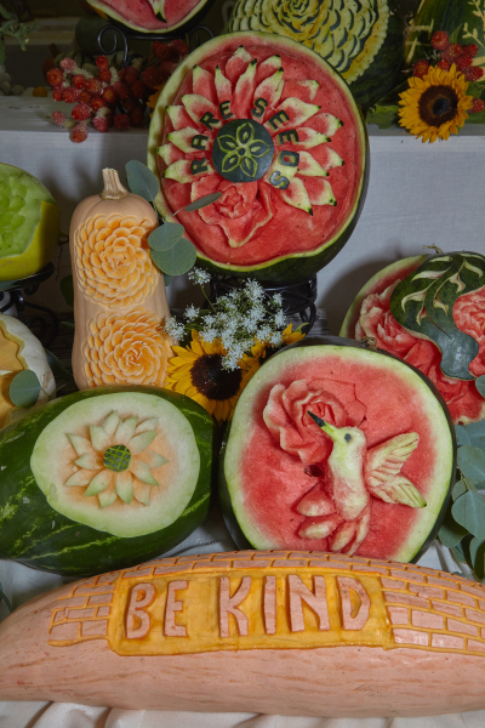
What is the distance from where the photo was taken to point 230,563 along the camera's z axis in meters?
0.65

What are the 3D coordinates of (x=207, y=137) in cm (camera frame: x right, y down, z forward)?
(-5, -33, 80)

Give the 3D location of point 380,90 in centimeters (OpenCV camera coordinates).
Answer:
(27, -53, 108)

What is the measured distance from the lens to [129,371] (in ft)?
2.77

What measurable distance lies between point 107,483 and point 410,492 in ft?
1.25

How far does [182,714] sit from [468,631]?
34 cm

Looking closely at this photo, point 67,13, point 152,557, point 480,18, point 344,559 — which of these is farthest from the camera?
point 67,13

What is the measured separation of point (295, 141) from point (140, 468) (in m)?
0.50

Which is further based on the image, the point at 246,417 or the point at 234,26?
the point at 234,26

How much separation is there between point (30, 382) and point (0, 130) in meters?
0.59

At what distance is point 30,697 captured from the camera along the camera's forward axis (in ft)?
2.09

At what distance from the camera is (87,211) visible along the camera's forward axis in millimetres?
806

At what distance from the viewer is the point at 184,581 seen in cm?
64

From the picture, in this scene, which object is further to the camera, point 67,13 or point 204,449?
point 67,13

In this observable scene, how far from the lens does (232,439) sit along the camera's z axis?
74 cm

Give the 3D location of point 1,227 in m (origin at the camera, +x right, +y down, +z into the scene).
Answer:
(-0.41, -0.23, 0.95)

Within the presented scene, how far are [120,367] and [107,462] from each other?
0.18 m

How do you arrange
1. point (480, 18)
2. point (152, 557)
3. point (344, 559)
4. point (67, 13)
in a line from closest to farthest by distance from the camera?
point (344, 559) → point (152, 557) → point (480, 18) → point (67, 13)

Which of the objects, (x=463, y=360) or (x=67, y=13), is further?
(x=67, y=13)

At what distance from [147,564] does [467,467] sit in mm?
460

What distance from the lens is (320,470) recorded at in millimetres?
724

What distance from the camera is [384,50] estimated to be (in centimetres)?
102

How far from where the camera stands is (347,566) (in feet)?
2.10
